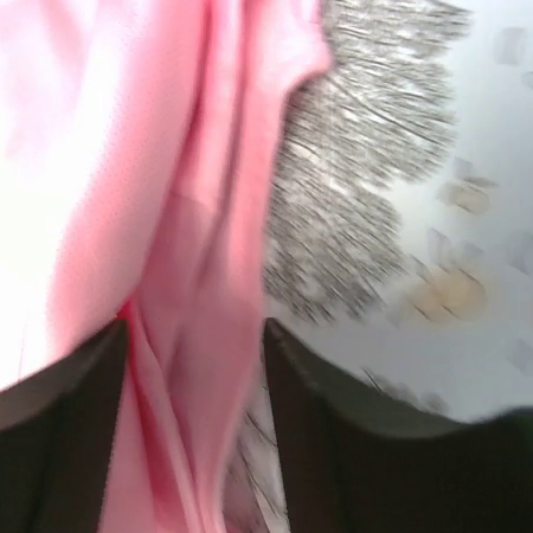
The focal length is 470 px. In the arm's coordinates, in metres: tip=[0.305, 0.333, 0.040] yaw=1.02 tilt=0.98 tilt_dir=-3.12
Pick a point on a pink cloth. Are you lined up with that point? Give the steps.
Pink cloth: pixel (111, 111)
Spot straight below the gripper: (227, 318)
Error right in the image: about -0.015 m
Error up in the image: about 0.067 m
Image right, in the arm's axes = (cos(yaw), sin(yaw)) = (cos(1.02), sin(1.02)) = (0.523, 0.852)
Image up, in the arm's axes = (-sin(yaw), cos(yaw)) = (-0.852, 0.523)
Move = error right * image right + error up * image up = -0.015 * (0.523, 0.852) + 0.067 * (-0.852, 0.523) = (-0.065, 0.022) m
Target = tip + move = (0.305, 0.333) + (-0.065, 0.022) = (0.240, 0.355) m
Distance to move = sqrt((-0.065)^2 + 0.022^2) = 0.069 m
Lined up (within 0.02 m)? 0.069 >= 0.02, so no
